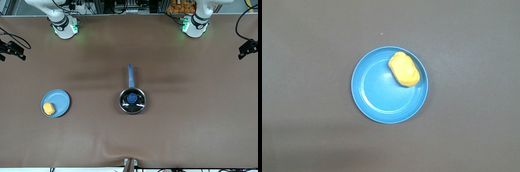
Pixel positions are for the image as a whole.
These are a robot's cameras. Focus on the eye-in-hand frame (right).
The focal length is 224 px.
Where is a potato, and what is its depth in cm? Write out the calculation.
Position in the image: (403, 69)
Endpoints: (394, 53), (413, 85)
Apparent size = sqrt((413 - 394)^2 + (85 - 53)^2) = 37 px
Physical size ≈ 9.3 cm
Distance = focal length * physical size / apparent size = 224 * 9.3 / 37 = 56.3 cm
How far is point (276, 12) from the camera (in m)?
0.584
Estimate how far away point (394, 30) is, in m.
0.577
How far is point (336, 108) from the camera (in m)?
0.604
